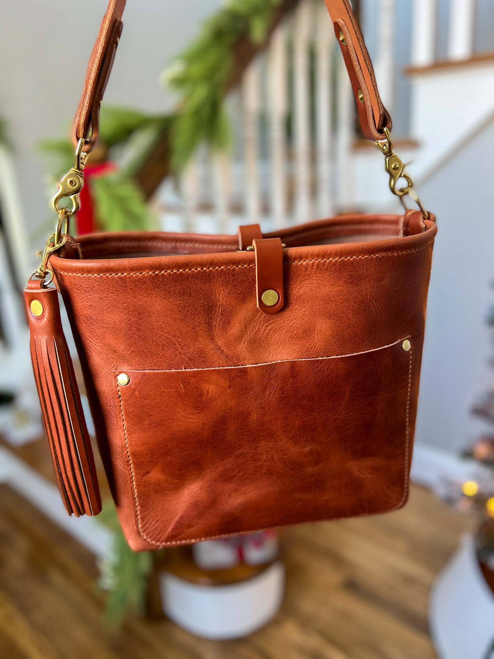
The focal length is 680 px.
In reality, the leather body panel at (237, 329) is 23.2 cm wide.
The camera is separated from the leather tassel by 45.8 cm.
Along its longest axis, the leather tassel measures 16.0 cm.
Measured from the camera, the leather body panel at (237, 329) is 44.9 cm away.
